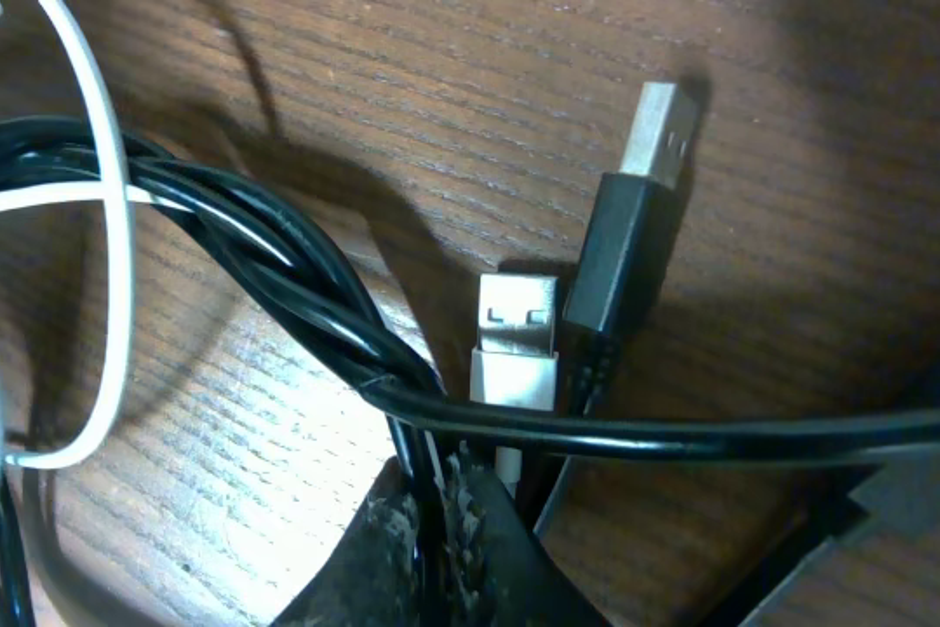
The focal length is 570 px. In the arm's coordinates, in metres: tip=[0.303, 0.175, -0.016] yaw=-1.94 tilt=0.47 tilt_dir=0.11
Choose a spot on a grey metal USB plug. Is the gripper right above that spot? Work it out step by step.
Grey metal USB plug: at (514, 371)
Where the gripper would land: (436, 518)
Error right in the image ≈ 0.014 m
Error up in the image ≈ 0.026 m
Image right, in the arm's axes = (cos(yaw), sin(yaw)) = (cos(-1.94), sin(-1.94)) = (-0.361, -0.933)
Image up, in the arm's axes = (-sin(yaw), cos(yaw)) = (0.933, -0.361)
Move = error right × image right + error up × image up = 0.014 × (-0.361, -0.933) + 0.026 × (0.933, -0.361) = (0.019, -0.022) m
New position = tip + move = (0.303, 0.175) + (0.019, -0.022) = (0.322, 0.153) m
Length of the move = √(0.019² + (-0.022)²) = 0.029 m
Lined up (within 0.02 m)? 0.029 ≥ 0.02, so no
